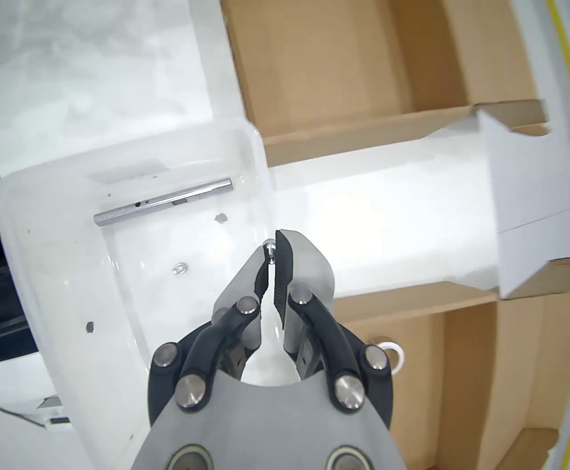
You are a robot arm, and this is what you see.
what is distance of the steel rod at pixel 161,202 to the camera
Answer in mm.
roughly 231 mm

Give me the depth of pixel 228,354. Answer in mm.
roughly 73 mm

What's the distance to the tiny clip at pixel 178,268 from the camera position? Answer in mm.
roughly 247 mm

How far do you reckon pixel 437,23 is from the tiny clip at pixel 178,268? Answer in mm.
roughly 387 mm

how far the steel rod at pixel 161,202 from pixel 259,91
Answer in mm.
roughly 167 mm

